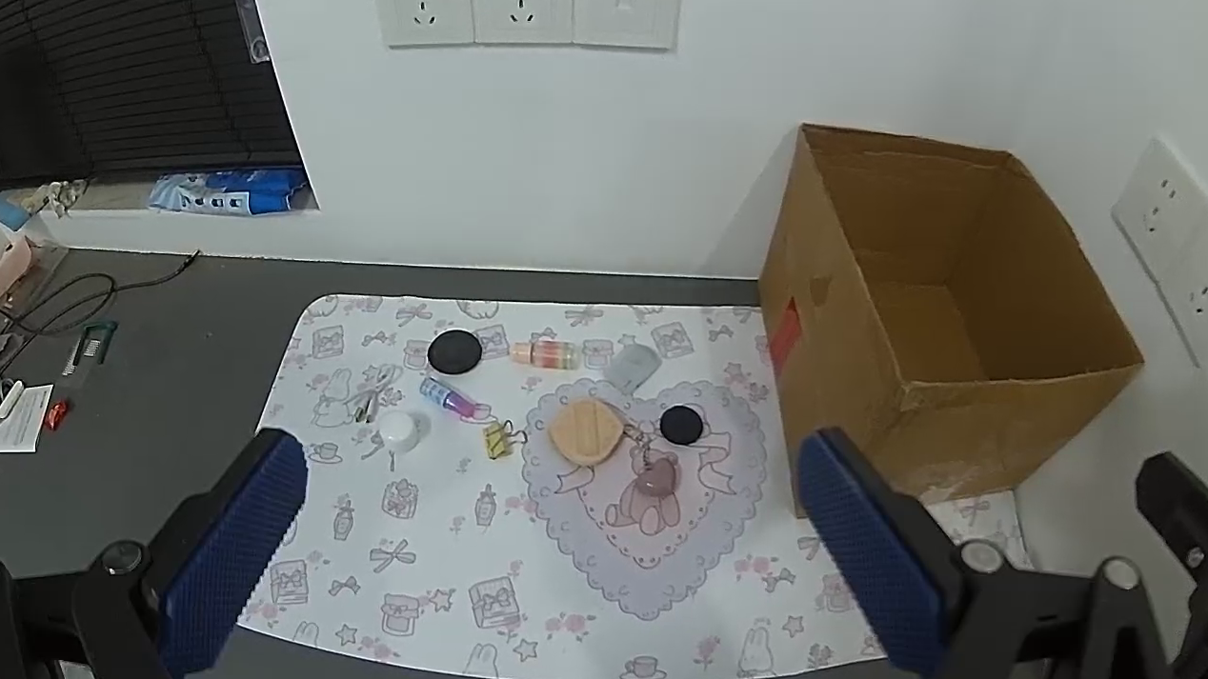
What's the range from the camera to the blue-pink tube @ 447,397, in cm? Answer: 54.0
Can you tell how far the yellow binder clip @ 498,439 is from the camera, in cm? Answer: 52.1
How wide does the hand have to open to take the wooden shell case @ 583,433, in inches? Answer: 2.6
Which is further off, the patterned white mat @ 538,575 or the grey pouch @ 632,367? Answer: grey pouch
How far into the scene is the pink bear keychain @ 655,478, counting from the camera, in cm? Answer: 49.2
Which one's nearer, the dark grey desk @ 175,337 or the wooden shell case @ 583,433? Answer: wooden shell case
